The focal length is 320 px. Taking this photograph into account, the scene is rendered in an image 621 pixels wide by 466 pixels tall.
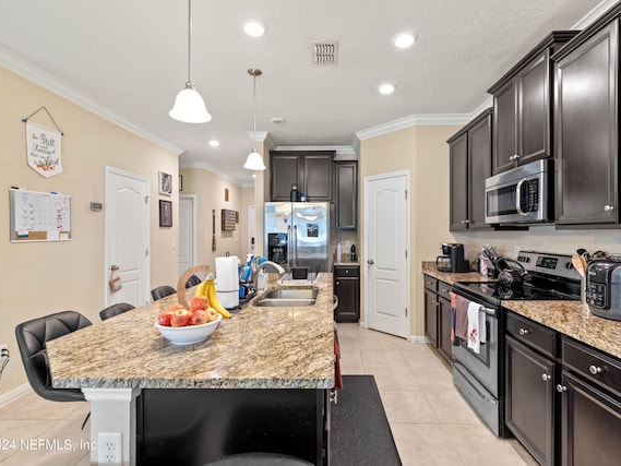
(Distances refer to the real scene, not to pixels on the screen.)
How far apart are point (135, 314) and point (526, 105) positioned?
2.83 metres

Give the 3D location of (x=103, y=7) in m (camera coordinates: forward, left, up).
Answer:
(2.01, 1.26, 1.38)

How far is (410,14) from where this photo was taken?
2005mm

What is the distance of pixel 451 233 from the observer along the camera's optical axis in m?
3.81

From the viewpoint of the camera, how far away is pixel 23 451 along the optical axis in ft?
6.65

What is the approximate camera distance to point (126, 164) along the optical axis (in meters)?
4.10

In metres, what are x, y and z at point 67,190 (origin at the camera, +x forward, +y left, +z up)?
(3.14, 2.30, 0.40)

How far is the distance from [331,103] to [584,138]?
7.62ft

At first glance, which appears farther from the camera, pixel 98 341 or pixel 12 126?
pixel 12 126

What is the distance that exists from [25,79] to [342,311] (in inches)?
161

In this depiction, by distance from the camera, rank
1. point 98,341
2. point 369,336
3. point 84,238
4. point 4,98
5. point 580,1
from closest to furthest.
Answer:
point 98,341
point 580,1
point 4,98
point 84,238
point 369,336

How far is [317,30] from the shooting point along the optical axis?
2195mm

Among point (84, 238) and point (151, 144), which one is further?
point (151, 144)

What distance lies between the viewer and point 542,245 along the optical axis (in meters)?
2.51

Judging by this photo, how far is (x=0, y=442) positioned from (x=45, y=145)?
2.27 metres

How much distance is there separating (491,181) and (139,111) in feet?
12.4

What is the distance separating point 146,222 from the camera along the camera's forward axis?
448 cm

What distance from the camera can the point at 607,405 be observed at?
1204 mm

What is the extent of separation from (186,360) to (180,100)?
1.35 m

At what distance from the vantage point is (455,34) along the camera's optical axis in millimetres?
2184

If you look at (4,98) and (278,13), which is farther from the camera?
(4,98)

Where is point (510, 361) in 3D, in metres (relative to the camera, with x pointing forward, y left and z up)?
(1.90, -1.22, -0.79)

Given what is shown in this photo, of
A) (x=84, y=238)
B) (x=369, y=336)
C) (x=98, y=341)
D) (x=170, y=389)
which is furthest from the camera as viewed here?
(x=369, y=336)
